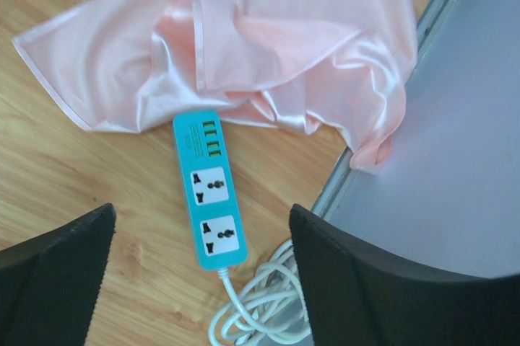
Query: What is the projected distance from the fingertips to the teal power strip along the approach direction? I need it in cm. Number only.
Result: 8.8
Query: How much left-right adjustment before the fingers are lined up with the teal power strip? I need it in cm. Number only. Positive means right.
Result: 0.5
